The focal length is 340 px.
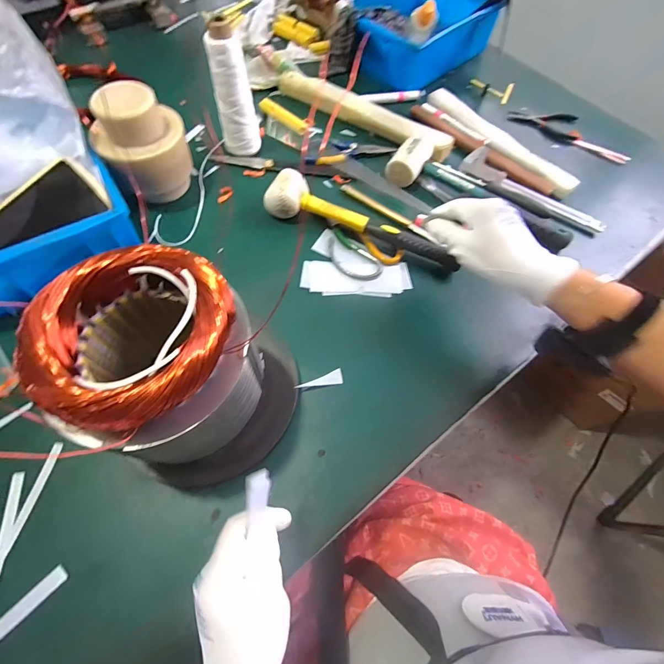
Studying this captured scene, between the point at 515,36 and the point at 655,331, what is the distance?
1436mm

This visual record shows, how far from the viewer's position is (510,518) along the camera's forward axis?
41.25 inches

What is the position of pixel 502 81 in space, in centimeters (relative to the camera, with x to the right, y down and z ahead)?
(36.4, -53.5, 73.0)

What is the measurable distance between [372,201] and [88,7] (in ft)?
2.366

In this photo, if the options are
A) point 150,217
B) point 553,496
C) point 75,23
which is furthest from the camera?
point 553,496

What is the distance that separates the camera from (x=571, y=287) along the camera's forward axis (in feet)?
1.025

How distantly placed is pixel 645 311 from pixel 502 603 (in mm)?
323

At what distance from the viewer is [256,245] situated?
490 millimetres

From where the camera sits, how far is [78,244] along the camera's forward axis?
1.290ft

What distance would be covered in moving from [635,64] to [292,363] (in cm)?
123.0

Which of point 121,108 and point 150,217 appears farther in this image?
point 150,217

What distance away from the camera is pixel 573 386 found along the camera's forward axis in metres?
1.069

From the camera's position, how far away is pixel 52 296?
236mm

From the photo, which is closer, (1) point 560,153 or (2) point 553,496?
(1) point 560,153

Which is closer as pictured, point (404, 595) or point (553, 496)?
point (404, 595)

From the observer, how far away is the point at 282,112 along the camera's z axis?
0.591 meters

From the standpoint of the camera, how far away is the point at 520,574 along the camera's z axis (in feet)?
1.399

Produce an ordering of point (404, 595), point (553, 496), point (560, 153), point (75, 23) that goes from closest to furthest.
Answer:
1. point (404, 595)
2. point (560, 153)
3. point (75, 23)
4. point (553, 496)

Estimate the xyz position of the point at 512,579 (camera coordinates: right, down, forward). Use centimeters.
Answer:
(22.1, 30.4, 41.9)

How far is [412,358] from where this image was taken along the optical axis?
45.8cm

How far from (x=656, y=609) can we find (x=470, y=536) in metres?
1.041

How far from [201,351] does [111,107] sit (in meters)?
0.382

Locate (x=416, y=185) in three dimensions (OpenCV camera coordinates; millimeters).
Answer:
(138, -241, 561)
